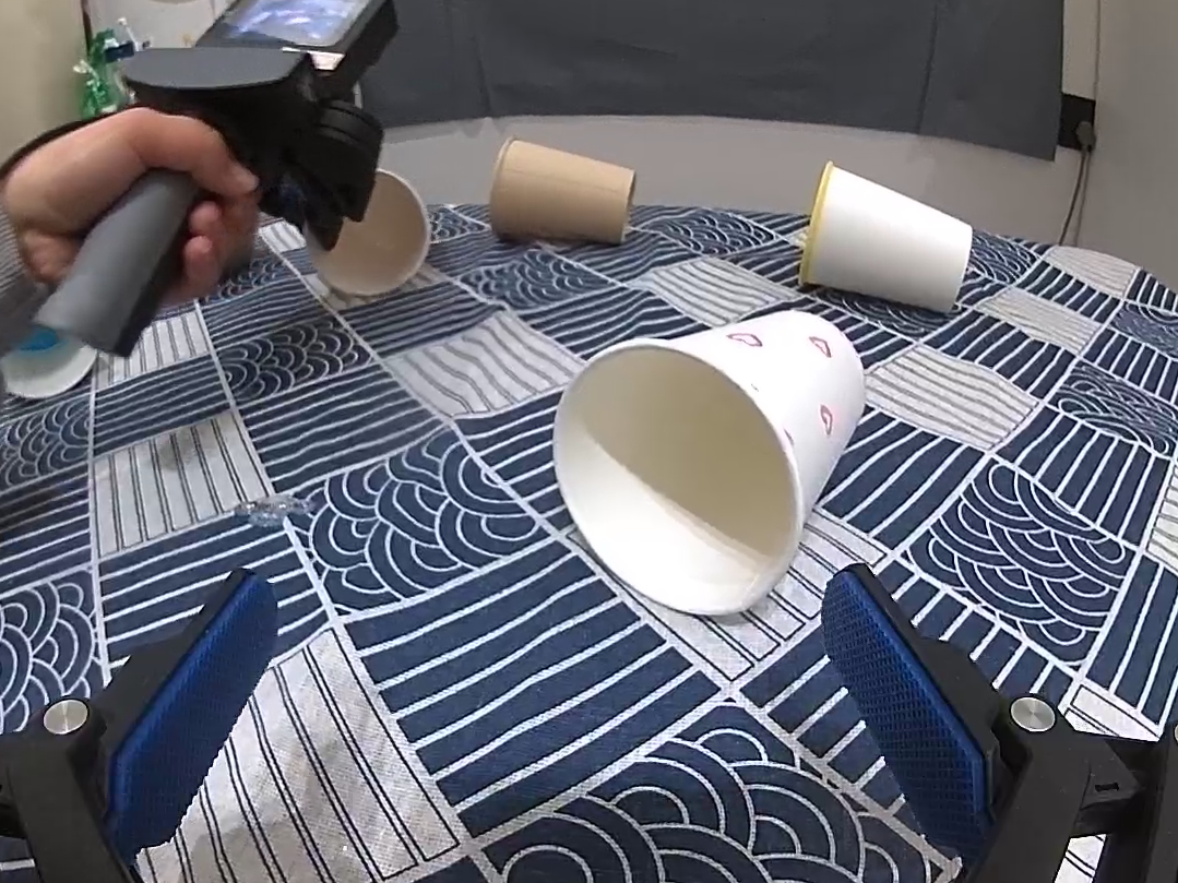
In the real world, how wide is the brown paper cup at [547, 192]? 2.3 in.
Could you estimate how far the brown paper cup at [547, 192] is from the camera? 16.6 in.
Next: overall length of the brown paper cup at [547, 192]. 3.5 in.
